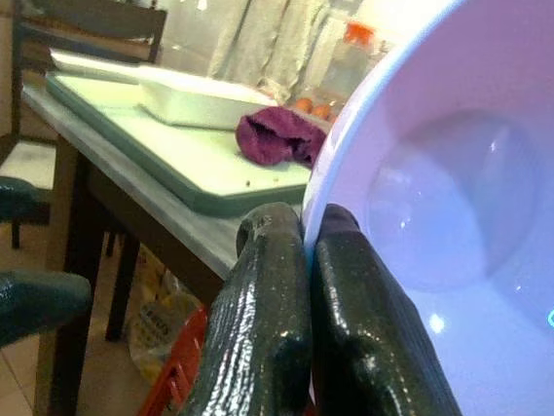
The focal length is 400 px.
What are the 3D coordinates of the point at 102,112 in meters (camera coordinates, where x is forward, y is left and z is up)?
(0.500, 0.225, 0.123)

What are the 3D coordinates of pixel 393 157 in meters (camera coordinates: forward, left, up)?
(0.127, -0.037, 0.016)

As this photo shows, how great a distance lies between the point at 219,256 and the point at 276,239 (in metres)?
0.267

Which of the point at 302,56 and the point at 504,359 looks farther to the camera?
the point at 302,56

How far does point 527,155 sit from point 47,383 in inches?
35.89

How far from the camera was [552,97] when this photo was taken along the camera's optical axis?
122 millimetres

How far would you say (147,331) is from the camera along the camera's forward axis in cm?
101.6

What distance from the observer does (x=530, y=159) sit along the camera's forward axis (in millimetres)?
136

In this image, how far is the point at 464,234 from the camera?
0.140 metres

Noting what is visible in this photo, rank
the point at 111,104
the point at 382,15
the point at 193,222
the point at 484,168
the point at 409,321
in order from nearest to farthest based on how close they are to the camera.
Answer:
the point at 409,321
the point at 484,168
the point at 193,222
the point at 111,104
the point at 382,15

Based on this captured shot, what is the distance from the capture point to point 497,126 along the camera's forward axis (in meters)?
0.130

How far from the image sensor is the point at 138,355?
1.047m

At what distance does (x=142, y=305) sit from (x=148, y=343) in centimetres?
10.0

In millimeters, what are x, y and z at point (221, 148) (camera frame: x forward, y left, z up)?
(517, 73, 79)

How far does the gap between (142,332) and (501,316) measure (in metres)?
1.032

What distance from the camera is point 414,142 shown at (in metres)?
0.127

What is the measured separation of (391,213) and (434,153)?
2.4 cm

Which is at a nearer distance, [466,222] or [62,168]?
[466,222]

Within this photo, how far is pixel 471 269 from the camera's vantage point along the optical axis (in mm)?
144

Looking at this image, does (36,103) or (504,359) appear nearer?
(504,359)

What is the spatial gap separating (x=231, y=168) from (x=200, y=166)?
41mm

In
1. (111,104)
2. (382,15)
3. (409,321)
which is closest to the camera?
(409,321)

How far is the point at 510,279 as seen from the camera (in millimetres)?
146
